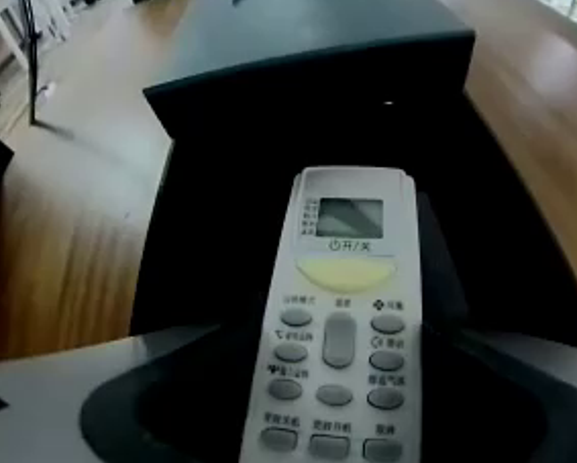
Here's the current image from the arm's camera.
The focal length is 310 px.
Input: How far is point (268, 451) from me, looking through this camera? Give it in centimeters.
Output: 8.7 centimeters
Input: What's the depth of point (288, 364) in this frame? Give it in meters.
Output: 0.096 meters
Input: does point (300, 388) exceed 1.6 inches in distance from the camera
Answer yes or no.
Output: yes
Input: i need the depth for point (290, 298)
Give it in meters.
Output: 0.103 meters
